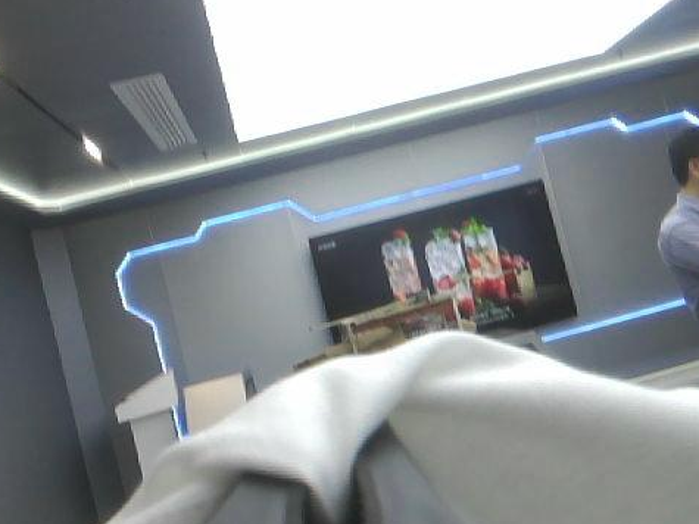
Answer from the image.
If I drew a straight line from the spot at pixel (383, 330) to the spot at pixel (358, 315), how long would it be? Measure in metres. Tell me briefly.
Just about 0.23m.
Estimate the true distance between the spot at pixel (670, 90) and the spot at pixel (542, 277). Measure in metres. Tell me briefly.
approx 1.81m
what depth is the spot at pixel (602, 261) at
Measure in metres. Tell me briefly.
The spot at pixel (602, 261) sits about 5.58m away.
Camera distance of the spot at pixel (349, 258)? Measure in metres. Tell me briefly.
The spot at pixel (349, 258) sits about 5.77m away.
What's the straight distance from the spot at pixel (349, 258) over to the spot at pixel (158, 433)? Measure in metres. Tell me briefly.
They're about 1.96m apart.
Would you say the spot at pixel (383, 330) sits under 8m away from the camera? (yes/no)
yes
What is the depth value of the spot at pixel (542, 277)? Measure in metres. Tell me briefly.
I'd say 5.61m.
